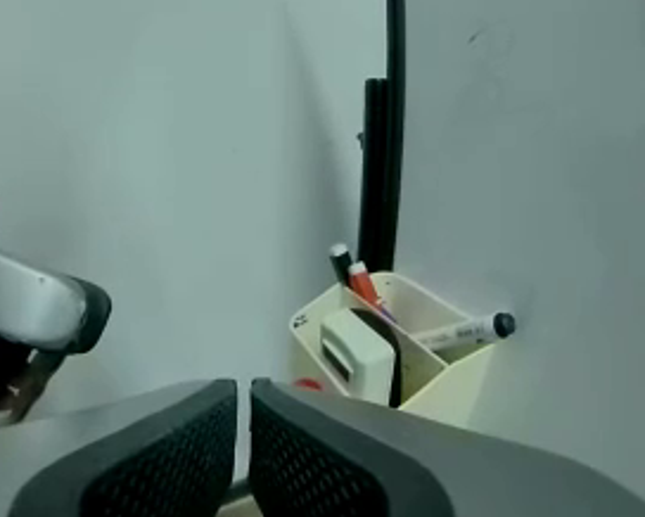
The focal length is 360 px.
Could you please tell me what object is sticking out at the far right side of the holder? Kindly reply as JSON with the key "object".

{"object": "white marker with a dark cap"}

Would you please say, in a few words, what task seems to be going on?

Reaching toward a holder of stationery

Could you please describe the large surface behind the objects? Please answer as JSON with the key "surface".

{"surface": "plain, pale grey-white upright surface"}

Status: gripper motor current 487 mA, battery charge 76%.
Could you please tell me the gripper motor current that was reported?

The reported gripper motor current is 487 mA.

Judge whether the white eraser at x=352, y=356 lies more than 500 millimeters away from the camera. Write 1 for yes and 0 for no.

0

What depth would a depth sensor at the camera report for the cream holder at x=439, y=390 (mm)? Answer in a sentence.

Looking through the camera, the cream holder at x=439, y=390 is about 211 millimeters away.

